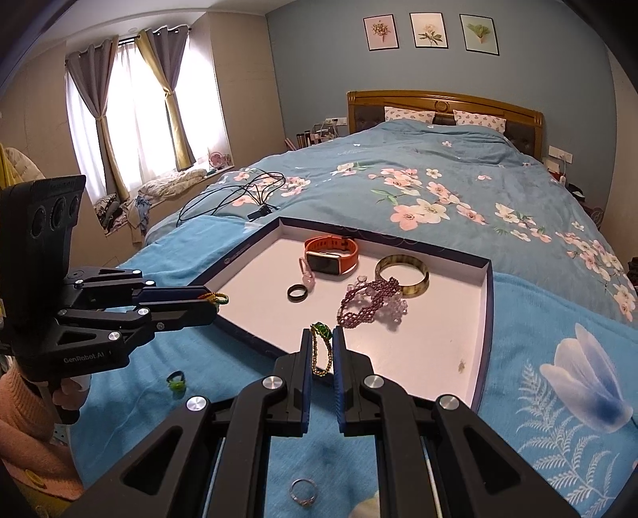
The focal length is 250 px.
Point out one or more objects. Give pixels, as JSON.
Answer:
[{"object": "silver ring", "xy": [304, 492]}, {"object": "green bead", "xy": [321, 351]}]

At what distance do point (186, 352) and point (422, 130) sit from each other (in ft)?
6.317

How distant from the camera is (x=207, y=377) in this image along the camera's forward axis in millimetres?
195

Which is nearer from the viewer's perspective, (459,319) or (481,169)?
(459,319)

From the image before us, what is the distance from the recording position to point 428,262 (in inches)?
10.59

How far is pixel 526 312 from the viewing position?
191mm

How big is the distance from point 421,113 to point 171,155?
2.401 metres

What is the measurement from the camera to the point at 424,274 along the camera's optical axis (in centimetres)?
26.3

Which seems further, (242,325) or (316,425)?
(242,325)

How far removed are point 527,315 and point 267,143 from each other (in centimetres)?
291.4

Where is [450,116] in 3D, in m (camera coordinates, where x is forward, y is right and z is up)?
(1.459, 1.055, 1.295)

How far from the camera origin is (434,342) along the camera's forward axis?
19.7 centimetres

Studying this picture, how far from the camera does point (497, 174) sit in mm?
833

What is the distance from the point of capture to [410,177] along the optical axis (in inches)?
26.87

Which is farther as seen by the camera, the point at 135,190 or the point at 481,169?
the point at 135,190

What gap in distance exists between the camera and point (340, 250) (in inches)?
12.85

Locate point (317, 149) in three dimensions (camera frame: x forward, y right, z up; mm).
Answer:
(1298, -15, 740)

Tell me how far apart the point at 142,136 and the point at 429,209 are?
8.373ft
